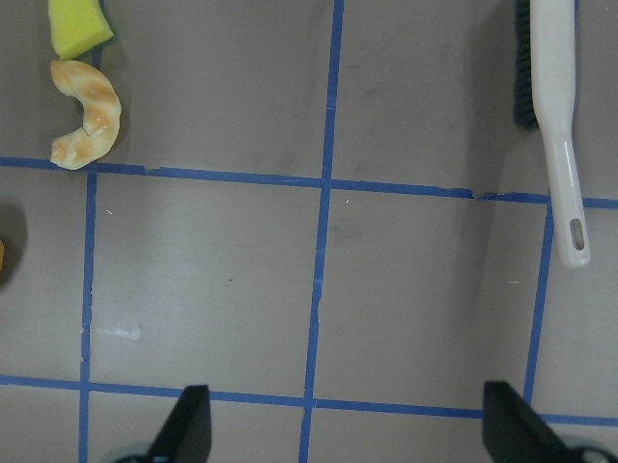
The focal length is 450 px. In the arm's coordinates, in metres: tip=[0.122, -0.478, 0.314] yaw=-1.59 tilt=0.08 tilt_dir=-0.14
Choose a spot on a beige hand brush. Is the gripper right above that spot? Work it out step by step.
Beige hand brush: pixel (555, 117)
Going straight down, the gripper lands at: (322, 280)
Gap right in the picture ~ 0.210 m
Gap up in the picture ~ 0.151 m
Picture right, in the arm's axes = (cos(yaw), sin(yaw)) = (cos(-1.59), sin(-1.59)) = (-0.019, -1.000)
Picture up, in the arm's axes = (-sin(yaw), cos(yaw)) = (1.000, -0.019)
Move = gap right * picture right + gap up * picture up = 0.210 * (-0.019, -1.000) + 0.151 * (1.000, -0.019) = (0.147, -0.213) m
Target = tip + move = (0.122, -0.478) + (0.147, -0.213) = (0.269, -0.691) m
Length of the move = sqrt(0.147**2 + (-0.213)**2) = 0.259 m
Lined up (within 0.02 m)? 0.259 >= 0.02, so no
